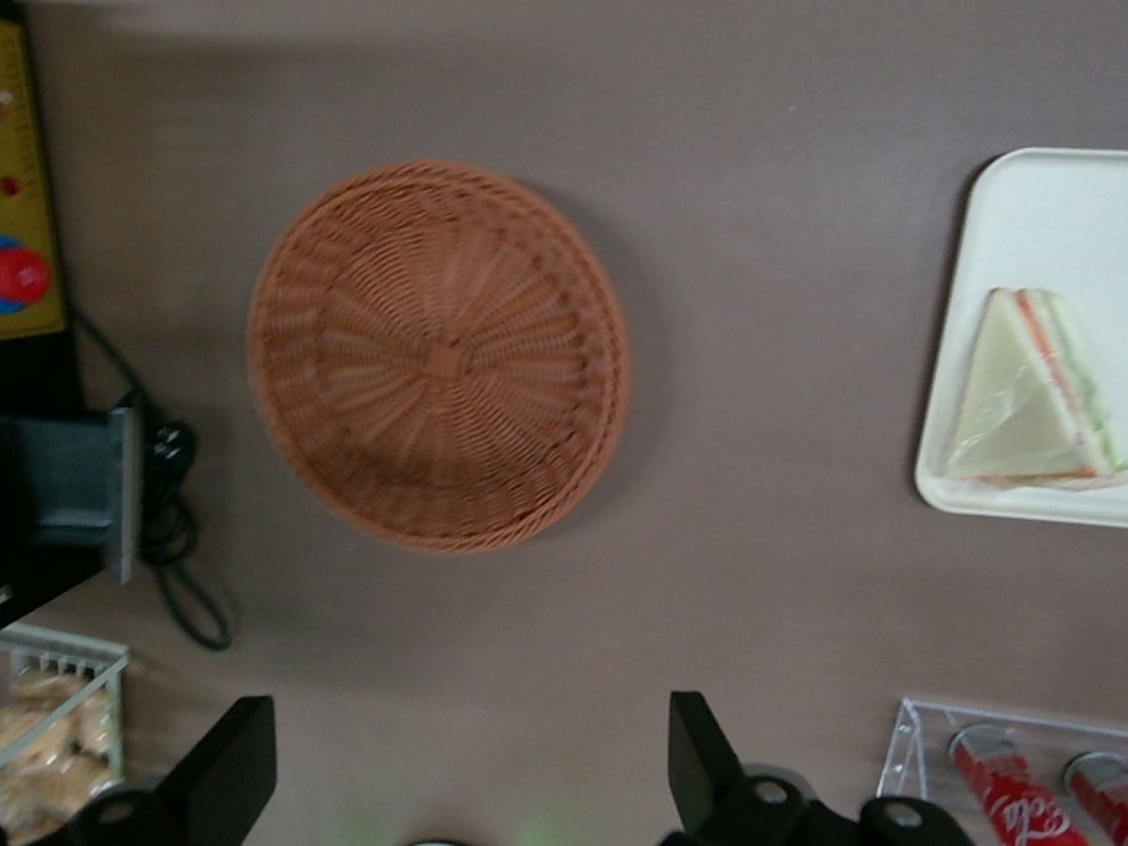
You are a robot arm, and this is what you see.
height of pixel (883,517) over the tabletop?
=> It's 0.000 m up.
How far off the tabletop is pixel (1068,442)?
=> Its height is 0.026 m.
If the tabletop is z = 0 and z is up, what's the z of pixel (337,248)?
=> Its height is 0.027 m.
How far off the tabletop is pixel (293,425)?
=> Its height is 0.041 m.
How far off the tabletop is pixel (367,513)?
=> Its height is 0.048 m.
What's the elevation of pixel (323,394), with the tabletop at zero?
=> Its height is 0.019 m.
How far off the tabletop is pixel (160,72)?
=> It's 0.000 m up.
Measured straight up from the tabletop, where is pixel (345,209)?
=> Its height is 0.043 m.
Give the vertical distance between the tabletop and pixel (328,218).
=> It's 0.046 m up.
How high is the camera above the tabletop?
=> It's 0.539 m up.
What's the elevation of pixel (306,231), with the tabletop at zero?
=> Its height is 0.048 m.
